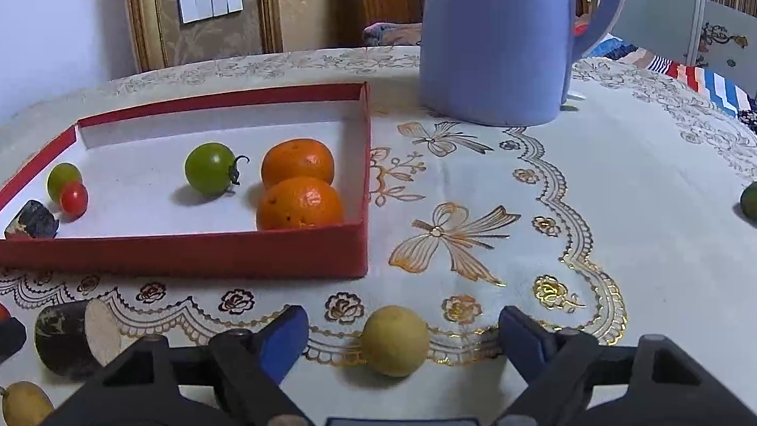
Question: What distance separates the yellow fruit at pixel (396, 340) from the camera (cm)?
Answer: Close to 13.9 centimeters.

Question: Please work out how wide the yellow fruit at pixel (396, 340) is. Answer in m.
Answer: 0.026 meters or so.

